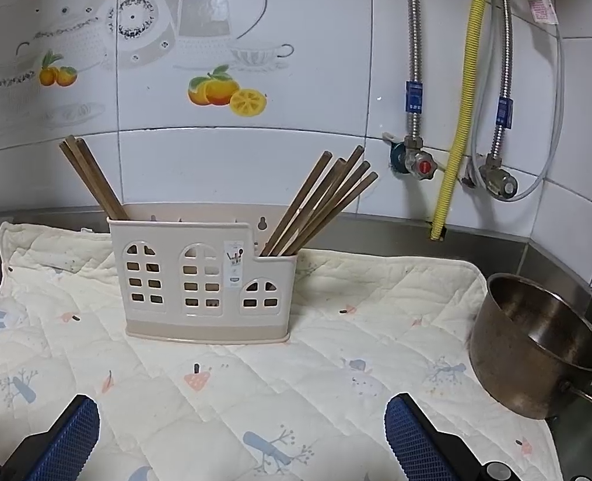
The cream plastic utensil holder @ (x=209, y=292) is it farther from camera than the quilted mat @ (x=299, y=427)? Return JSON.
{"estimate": true}
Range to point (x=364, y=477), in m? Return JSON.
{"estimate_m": 0.241}
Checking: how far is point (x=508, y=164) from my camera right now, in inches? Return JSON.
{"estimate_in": 19.2}
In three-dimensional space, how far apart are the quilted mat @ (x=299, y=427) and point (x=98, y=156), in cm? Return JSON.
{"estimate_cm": 43.1}
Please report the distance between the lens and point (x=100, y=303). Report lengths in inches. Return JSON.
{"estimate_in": 16.6}
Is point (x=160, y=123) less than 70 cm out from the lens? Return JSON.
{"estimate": true}
